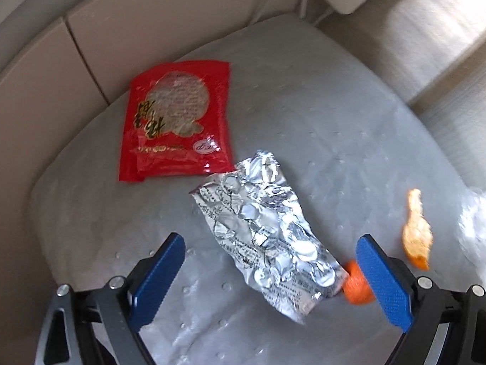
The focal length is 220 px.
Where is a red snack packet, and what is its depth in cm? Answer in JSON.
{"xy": [174, 122], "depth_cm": 15.3}
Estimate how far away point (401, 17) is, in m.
0.205
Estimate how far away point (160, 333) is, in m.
0.113
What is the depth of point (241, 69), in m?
0.192
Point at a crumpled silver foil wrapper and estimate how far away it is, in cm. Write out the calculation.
Position in the image: (267, 232)
Edges: (234, 263), (305, 219)
Apparent size = √((305 − 234)² + (263 − 219)²) = 84 px
Real size ≈ 5.5 cm
Distance = focal length × real size / apparent size = 220 × 5.5 / 84 = 14.4 cm
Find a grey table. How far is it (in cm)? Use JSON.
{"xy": [345, 125], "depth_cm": 19.7}
